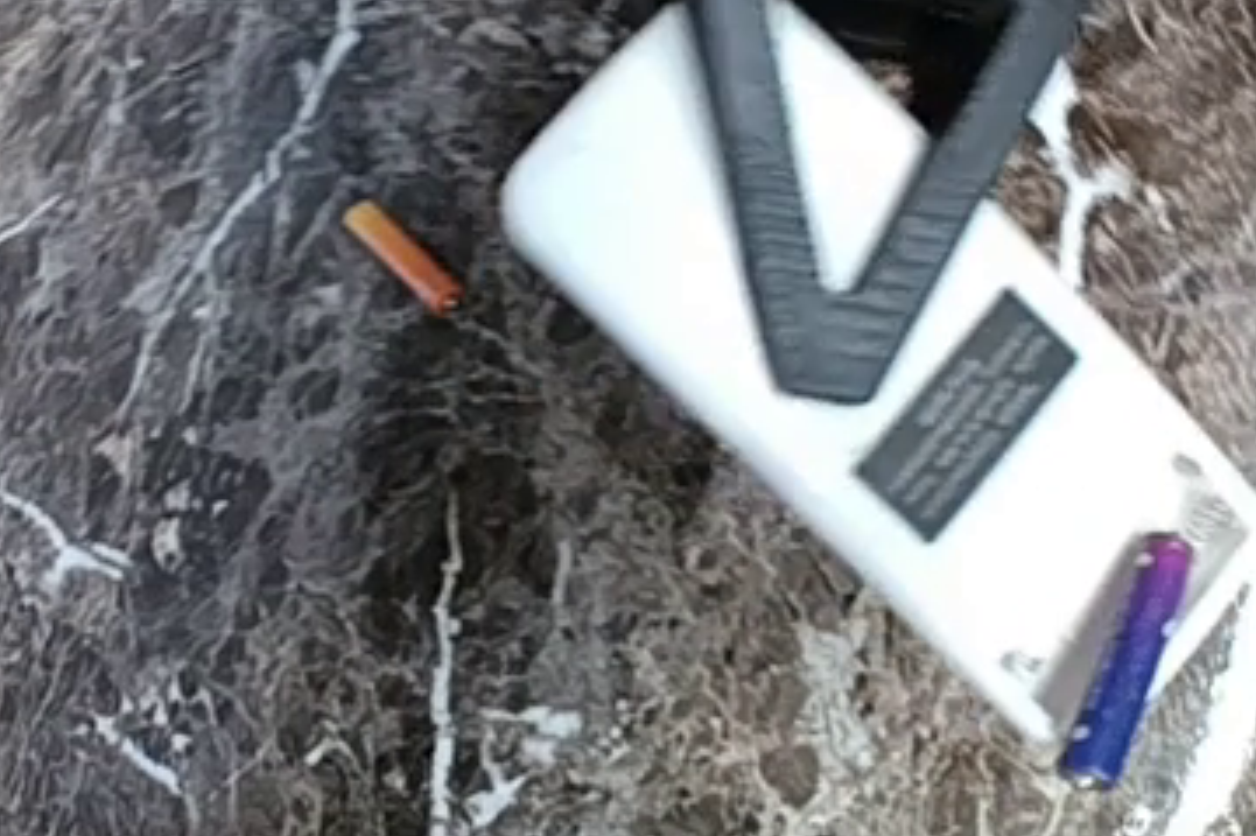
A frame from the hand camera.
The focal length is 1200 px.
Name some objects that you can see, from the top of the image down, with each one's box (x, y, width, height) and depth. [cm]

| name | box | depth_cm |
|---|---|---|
| orange stick | [343, 199, 122, 116] | 35.3 |
| purple marker | [1060, 532, 137, 255] | 15.2 |

